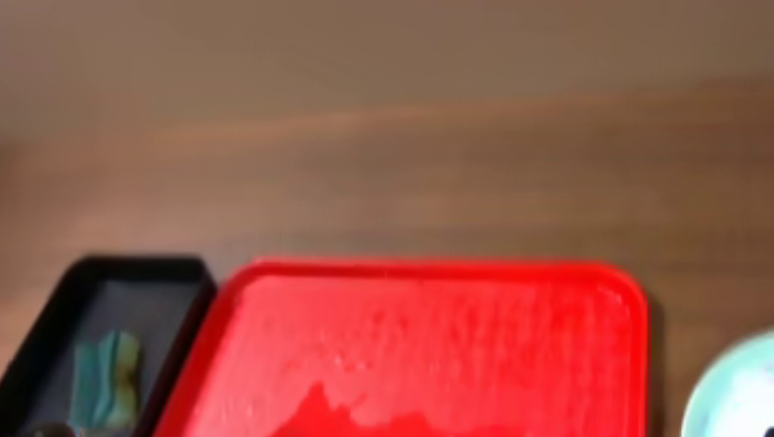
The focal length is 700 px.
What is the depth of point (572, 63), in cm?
72.6
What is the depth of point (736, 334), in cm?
52.8
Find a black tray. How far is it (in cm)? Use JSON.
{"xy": [145, 298], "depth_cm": 73.2}
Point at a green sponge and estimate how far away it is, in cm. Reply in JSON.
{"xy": [106, 358], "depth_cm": 65.5}
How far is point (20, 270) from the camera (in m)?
0.826
